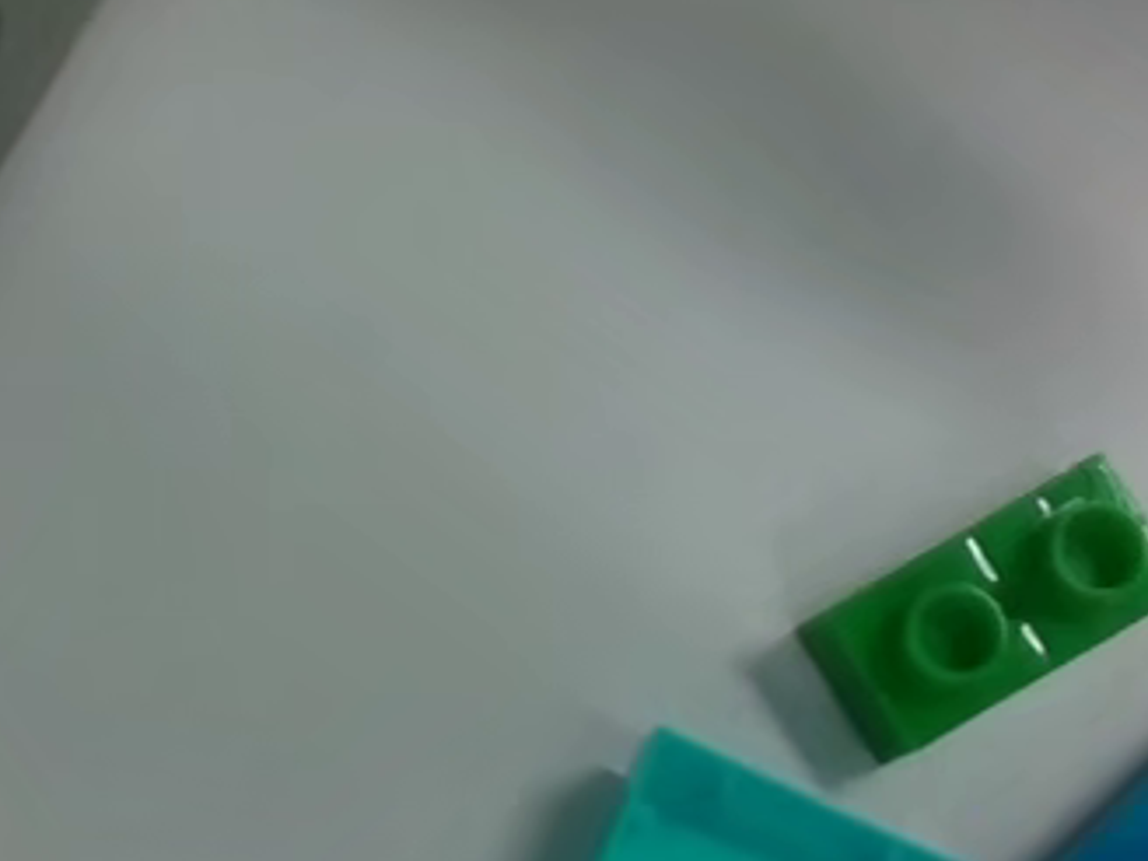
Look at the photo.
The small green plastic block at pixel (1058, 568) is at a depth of 19 cm.
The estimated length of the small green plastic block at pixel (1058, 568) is 3 cm.
